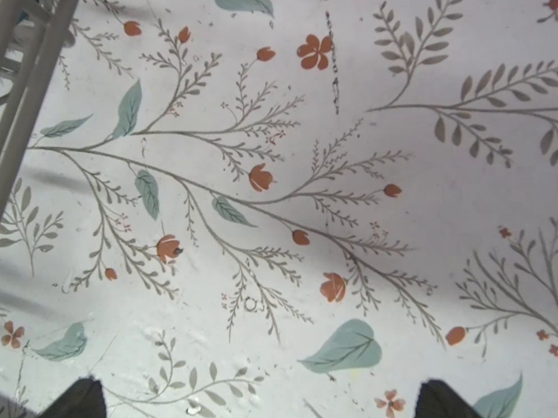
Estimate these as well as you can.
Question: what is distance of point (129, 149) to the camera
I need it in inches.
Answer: 7.1 inches.

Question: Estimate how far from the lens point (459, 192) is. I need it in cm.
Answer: 16.5 centimeters.

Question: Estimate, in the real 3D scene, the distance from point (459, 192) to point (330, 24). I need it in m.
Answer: 0.091 meters.

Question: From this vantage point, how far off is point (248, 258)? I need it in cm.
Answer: 17.2 centimeters.

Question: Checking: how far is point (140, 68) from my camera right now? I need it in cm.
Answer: 18.1 centimeters.

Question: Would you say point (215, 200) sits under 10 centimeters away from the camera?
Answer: No.

